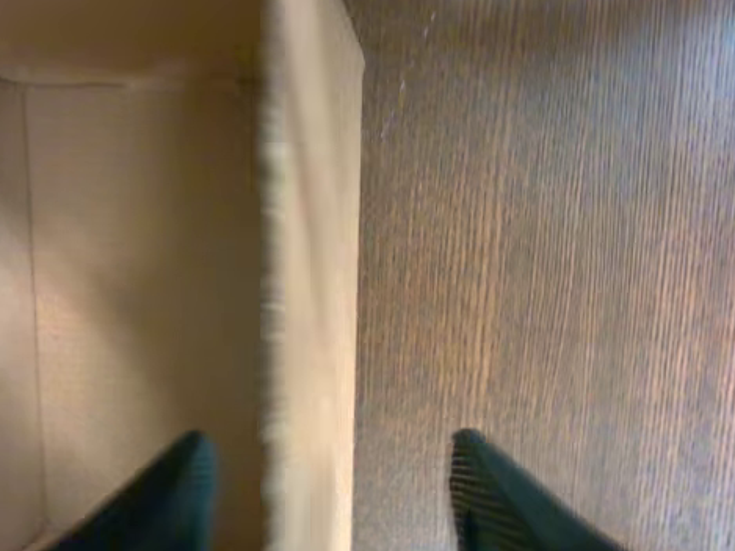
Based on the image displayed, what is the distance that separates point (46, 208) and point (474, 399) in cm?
18.5

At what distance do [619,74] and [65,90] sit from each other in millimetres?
207

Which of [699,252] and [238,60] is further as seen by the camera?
[699,252]

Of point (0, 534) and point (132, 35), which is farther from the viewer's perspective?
point (0, 534)

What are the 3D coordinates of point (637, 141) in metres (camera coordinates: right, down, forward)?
(0.098, -0.049, 0.191)

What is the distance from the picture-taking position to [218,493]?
207 millimetres

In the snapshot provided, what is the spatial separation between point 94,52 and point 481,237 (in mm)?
146

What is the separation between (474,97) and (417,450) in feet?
0.451

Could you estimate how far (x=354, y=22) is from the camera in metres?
0.184

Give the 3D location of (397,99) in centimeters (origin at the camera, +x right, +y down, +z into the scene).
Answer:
(1.1, -6.5, 18.8)

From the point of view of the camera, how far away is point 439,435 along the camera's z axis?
0.671 ft

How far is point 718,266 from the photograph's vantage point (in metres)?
0.197

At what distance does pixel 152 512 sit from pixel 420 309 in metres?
0.143

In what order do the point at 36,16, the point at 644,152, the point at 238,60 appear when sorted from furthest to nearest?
the point at 644,152 > the point at 238,60 > the point at 36,16

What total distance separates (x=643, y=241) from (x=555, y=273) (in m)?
0.034

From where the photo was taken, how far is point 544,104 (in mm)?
189

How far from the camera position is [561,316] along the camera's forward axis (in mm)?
199

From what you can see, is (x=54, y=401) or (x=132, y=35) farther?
(x=54, y=401)

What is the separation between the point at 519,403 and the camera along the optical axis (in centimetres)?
20.3

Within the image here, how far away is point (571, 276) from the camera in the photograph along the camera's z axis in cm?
19.7

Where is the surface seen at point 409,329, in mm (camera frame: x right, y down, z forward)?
(16, 21, 199)

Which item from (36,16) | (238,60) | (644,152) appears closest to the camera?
(36,16)

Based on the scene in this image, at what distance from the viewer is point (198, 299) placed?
19.7cm
